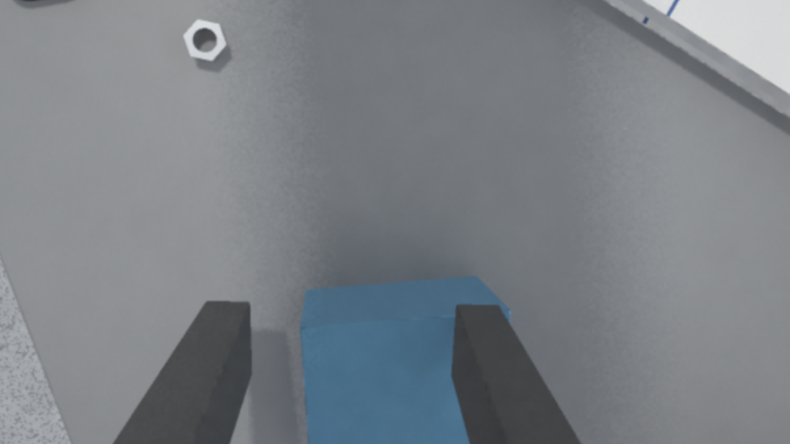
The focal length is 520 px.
The camera sees the nut at a depth of 14 centimeters.
In the plane at right angles to the fingers, the tool must move to align with the nut by 4 centimeters left and 7 centimeters up.
Measured against the block and the surface at 324,235, the gripper tips sit closer to the block.
With respect to the gripper tips, the lateral displacement of the surface at 777,364 is 13 centimeters right.
The forward distance from the fingertips along the tool axis to the surface at 777,364 is 4 centimeters.
Going by the hand-eye camera, the hand must shift toward the surface at 777,364 down.
